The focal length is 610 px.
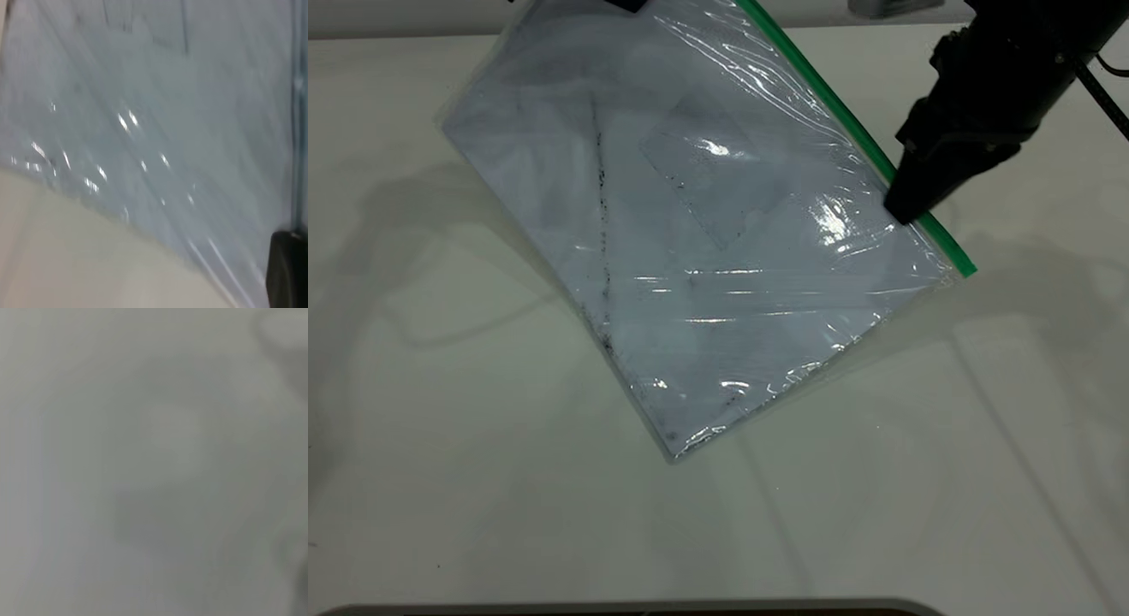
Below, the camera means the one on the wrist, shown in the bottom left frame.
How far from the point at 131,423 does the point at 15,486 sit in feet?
0.26

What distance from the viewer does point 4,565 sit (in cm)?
35.4

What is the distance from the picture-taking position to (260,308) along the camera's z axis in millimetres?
407

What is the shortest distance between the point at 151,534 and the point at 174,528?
0.044 feet

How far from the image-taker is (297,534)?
33.1cm

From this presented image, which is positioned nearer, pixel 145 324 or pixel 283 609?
pixel 283 609

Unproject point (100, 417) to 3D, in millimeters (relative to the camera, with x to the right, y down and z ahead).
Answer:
(-33, -28, 388)

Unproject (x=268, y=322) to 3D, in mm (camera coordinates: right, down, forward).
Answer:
(74, -91, 400)

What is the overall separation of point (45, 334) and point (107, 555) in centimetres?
16.5

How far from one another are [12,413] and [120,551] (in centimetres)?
11.9

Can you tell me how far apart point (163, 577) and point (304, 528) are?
0.267 ft

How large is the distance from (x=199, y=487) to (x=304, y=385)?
93mm

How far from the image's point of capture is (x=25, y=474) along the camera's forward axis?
0.38m

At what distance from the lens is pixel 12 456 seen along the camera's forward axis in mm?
385

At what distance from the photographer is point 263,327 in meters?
0.40

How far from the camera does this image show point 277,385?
1.240ft

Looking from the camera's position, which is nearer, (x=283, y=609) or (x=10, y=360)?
(x=283, y=609)

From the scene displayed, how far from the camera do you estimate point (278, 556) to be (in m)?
0.33

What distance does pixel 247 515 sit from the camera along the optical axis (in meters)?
0.34

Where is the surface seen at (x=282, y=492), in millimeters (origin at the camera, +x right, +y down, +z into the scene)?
(73, 17, 345)
